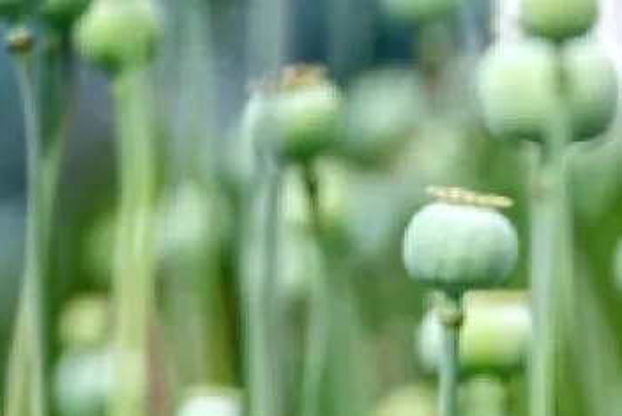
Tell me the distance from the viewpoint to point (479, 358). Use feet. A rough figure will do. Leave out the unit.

5

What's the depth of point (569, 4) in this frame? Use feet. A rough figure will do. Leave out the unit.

5

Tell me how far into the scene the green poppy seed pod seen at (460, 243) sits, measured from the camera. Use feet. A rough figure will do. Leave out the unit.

4

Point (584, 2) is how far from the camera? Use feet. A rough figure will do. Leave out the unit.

5

